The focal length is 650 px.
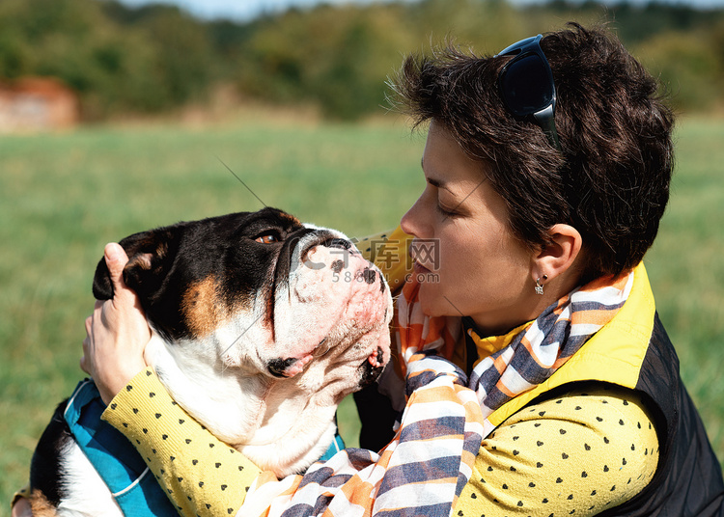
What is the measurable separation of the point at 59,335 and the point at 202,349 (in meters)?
3.26

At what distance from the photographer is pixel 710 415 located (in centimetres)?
374

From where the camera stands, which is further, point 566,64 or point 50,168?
point 50,168

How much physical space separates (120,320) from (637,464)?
1.66m

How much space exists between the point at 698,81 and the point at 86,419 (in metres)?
50.6

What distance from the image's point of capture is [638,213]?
203 centimetres

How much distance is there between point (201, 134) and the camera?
22.1 m

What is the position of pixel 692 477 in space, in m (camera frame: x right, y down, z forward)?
(1.13, 0.75, 2.21)

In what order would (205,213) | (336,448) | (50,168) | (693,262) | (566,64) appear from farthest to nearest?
(50,168) → (205,213) → (693,262) → (336,448) → (566,64)

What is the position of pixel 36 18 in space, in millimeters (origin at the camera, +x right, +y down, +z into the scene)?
(-20899, -15388, 41438)

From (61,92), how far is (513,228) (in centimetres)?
4061

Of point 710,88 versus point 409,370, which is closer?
point 409,370

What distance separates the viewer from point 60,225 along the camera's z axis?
8320mm

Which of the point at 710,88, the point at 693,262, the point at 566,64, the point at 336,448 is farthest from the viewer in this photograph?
the point at 710,88

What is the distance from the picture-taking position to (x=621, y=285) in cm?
205

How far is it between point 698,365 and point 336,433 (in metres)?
2.94

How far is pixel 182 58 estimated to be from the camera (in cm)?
4069

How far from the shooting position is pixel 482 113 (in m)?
2.08

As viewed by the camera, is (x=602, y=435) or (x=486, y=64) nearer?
(x=602, y=435)

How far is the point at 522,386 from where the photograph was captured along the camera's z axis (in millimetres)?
1968

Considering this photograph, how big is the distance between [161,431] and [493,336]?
117 centimetres

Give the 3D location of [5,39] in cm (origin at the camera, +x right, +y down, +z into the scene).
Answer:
(-2126, -1309, 3850)

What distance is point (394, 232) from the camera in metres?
2.83
